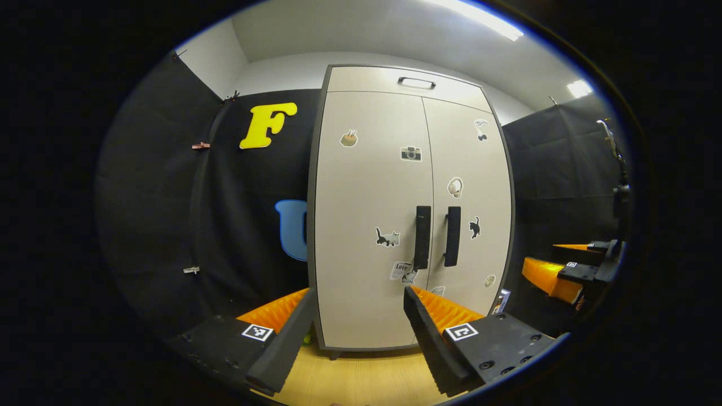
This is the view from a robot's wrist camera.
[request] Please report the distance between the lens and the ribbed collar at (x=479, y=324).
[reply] ribbed collar not found
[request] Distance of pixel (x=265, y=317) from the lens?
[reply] about 3.3 inches
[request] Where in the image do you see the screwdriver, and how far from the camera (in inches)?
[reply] no screwdriver visible
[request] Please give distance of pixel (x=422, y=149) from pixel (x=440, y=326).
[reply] about 15.9 inches
